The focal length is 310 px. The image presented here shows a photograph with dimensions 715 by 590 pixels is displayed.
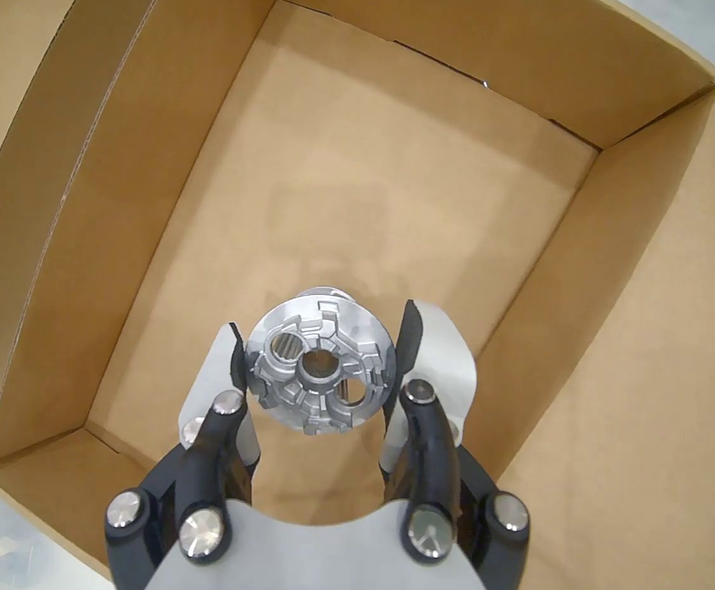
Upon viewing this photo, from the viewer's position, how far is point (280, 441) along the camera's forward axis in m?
0.19

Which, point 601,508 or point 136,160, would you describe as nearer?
point 601,508

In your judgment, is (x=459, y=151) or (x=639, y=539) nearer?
(x=639, y=539)

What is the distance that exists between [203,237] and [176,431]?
0.13 meters

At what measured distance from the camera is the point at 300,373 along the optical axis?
10.9 centimetres

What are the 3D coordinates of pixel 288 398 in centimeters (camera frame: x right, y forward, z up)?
(-2.5, 11.0, -3.9)

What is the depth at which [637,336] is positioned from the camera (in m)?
0.11

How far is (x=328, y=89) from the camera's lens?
182 mm

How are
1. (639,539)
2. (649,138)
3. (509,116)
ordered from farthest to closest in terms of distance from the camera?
(509,116), (649,138), (639,539)

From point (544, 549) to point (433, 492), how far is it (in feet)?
0.29

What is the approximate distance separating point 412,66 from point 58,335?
25.0 cm

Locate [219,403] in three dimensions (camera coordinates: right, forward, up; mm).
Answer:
(-40, 85, -32)

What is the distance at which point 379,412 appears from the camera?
0.599 feet

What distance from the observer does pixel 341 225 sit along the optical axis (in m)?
0.18

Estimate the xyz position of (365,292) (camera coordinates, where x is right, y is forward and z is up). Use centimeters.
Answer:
(0.4, 18.2, 0.0)

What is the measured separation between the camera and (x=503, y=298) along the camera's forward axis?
0.580 ft

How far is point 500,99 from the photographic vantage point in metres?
0.17

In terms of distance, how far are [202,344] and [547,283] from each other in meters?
0.20

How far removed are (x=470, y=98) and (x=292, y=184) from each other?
0.11 meters

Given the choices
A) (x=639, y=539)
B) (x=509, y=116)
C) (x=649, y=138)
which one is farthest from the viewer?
(x=509, y=116)

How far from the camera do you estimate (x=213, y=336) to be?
190mm

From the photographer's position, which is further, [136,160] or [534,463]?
[136,160]

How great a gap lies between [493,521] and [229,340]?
0.09 metres
